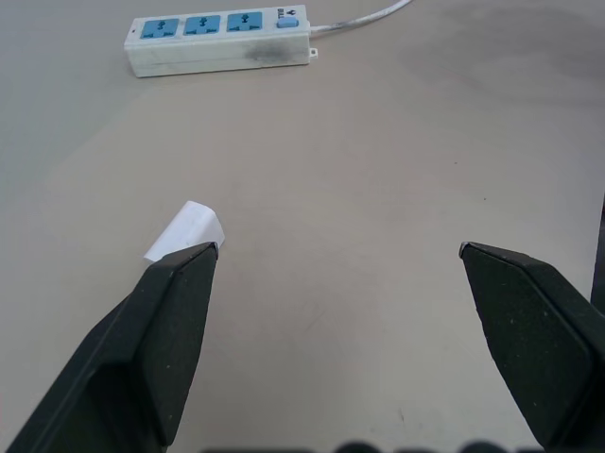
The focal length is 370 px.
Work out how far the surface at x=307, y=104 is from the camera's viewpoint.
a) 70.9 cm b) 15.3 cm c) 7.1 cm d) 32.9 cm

d

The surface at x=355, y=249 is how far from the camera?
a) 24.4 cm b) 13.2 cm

a

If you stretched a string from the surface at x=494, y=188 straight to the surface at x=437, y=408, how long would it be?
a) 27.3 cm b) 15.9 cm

b

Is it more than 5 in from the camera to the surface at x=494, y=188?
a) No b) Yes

b

